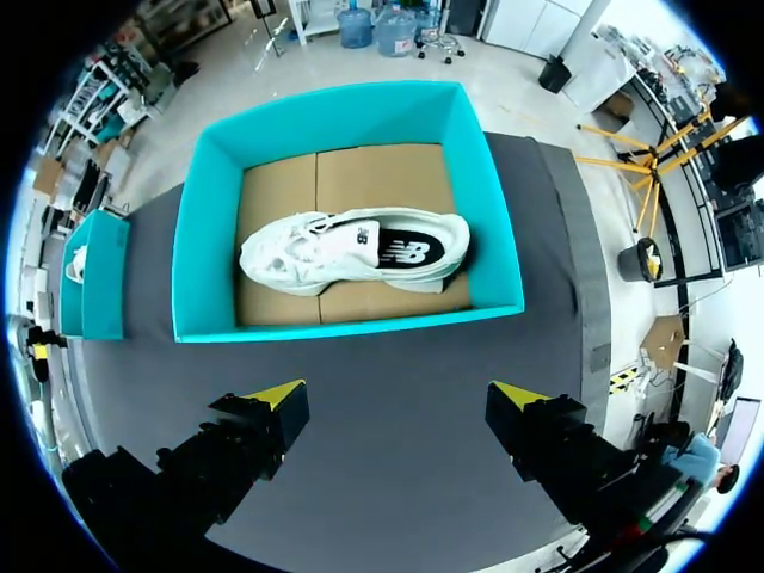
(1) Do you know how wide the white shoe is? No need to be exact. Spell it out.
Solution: eight centimetres
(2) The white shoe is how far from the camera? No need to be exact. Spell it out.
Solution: twenty-four centimetres
